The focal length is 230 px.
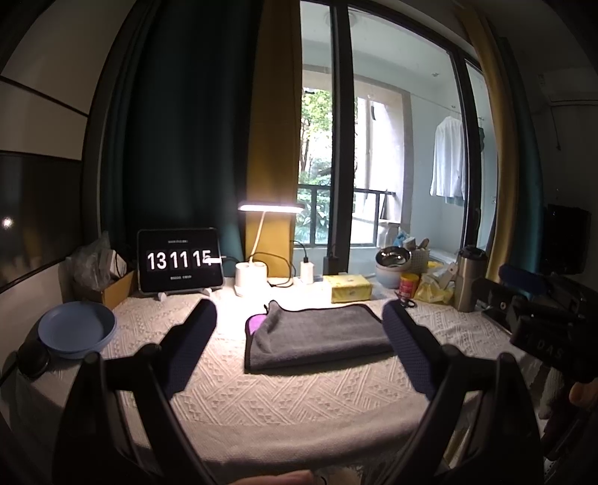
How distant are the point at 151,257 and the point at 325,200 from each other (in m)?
2.419

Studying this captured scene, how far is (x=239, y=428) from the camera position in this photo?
206mm

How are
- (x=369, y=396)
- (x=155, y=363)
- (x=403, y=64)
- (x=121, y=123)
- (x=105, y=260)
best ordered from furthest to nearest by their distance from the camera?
(x=403, y=64) → (x=121, y=123) → (x=105, y=260) → (x=369, y=396) → (x=155, y=363)

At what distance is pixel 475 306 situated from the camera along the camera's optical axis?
1.605ft

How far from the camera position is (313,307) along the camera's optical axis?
1.877 ft

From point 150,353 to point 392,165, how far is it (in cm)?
290.6

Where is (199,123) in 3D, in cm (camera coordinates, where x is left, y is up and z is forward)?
(28.8, 34.4, 56.2)

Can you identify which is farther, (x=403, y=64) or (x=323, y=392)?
(x=403, y=64)

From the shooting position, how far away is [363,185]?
2954 millimetres

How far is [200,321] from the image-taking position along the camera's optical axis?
0.093 meters

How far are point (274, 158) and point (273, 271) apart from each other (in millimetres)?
343

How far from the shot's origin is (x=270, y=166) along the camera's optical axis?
0.613m

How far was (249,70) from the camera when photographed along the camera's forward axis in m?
0.529

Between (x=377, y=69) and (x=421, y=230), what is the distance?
79.91 inches

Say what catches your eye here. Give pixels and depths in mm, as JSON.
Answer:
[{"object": "lit desk lamp", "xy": [250, 278], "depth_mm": 646}, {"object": "white patterned tablecloth", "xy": [262, 396], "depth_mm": 271}, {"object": "tablet clock", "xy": [179, 260], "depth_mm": 585}, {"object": "grey towel", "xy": [318, 334], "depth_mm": 429}, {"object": "yellow tissue box", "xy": [350, 288], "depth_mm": 595}]

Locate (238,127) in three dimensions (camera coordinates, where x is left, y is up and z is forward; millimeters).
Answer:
(167, 319, 574)

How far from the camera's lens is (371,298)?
0.623 m

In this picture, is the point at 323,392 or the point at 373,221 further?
the point at 373,221
